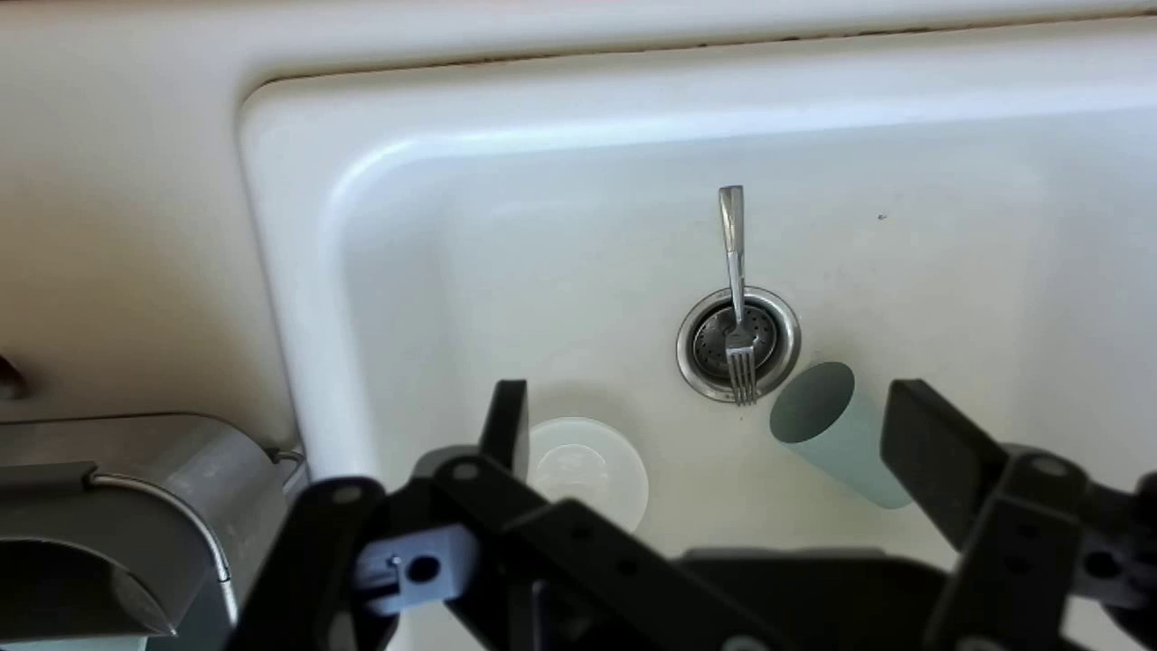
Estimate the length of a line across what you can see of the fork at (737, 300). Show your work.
Actual size ≈ 19.8 cm
Endpoints: (733, 185), (742, 405)
Size in the image = √((742 - 733)² + (405 - 185)²) = 220 px
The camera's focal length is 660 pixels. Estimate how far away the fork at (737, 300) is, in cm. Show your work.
Depth = focal length × actual size / size in the image = 660 × 19.8 / 220 = 59.4 cm
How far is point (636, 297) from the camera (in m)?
0.573
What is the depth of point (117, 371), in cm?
41.2
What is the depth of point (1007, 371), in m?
0.585
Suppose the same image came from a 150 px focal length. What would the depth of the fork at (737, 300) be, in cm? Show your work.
Depth = focal length × actual size / size in the image = 150 × 19.8 / 220 = 13.5 cm
